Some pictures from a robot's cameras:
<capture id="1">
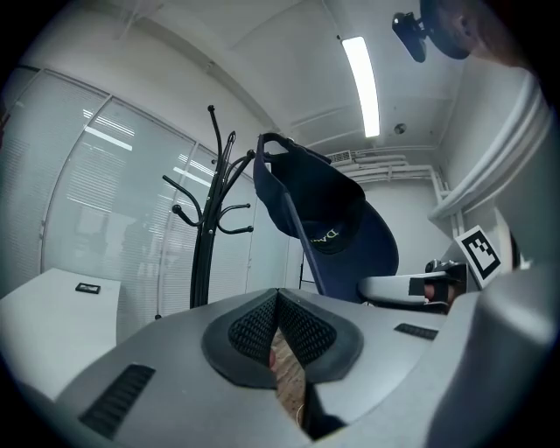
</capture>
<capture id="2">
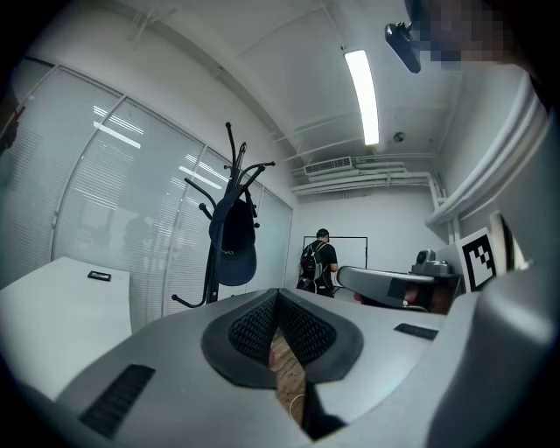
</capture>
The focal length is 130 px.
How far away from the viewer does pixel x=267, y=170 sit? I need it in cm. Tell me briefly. The depth is 233.4cm.
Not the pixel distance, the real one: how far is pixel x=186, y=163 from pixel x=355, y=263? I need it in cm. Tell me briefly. I'd say 293.0cm.
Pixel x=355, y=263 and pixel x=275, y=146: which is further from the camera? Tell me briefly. Looks like pixel x=275, y=146.
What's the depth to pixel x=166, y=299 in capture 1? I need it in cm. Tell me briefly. Maybe 89.7cm.
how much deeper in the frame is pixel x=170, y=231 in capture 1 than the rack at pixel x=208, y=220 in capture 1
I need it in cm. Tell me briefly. By about 65.6cm.
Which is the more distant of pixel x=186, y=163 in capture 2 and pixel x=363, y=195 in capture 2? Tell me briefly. Probably pixel x=363, y=195 in capture 2.
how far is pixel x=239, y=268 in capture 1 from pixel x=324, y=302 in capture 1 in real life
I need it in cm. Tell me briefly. roughly 179.0cm
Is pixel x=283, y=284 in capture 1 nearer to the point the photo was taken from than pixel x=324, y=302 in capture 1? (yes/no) No.
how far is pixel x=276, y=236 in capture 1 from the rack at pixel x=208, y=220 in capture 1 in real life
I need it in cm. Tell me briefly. Just about 212.7cm.
